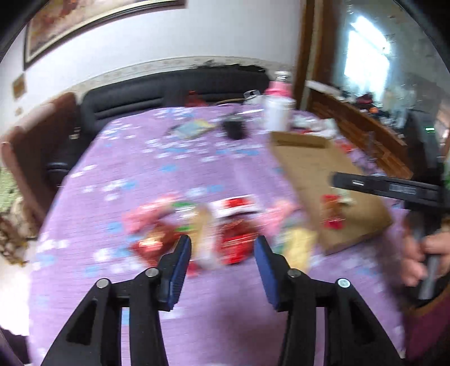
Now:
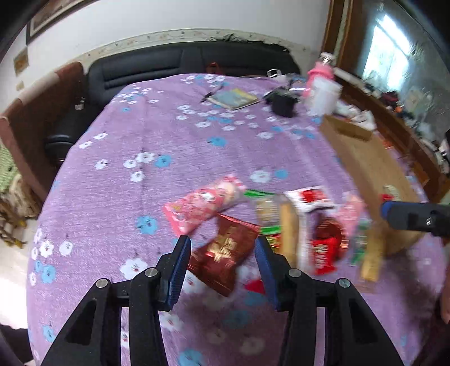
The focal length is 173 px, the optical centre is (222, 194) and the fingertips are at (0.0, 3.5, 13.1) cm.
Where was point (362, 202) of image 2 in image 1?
[293, 205]
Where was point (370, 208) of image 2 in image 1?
[304, 209]
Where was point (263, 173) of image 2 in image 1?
[202, 189]
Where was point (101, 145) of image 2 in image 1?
[89, 175]
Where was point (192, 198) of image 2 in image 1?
[137, 211]
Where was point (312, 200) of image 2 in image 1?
[232, 207]
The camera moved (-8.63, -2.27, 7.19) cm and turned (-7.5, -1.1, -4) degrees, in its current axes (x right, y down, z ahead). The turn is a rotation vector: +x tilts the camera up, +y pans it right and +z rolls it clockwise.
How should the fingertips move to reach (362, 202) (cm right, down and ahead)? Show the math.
In image 1: (293, 205)
Lens distortion: too large to triangulate
Depth by eye ~ 19.5 cm
Right of the camera ~ 20.8 cm
Down from the camera ~ 1.2 cm
Offset = (right, down, depth) - fingertips = (20.8, 1.2, 19.5) - (0.0, 3.5, 13.1) = (20.8, -2.3, 6.4) cm
Between the fingers? no
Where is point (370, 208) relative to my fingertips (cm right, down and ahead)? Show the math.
In image 1: (304, 209)
Lens distortion: too large to triangulate
Depth by eye ~ 19.3 cm
Right of the camera ~ 22.9 cm
Down from the camera ~ 2.2 cm
Offset = (right, down, depth) - fingertips = (22.9, 2.2, 19.3) - (0.0, 3.5, 13.1) = (22.9, -1.3, 6.2) cm
Between the fingers? no
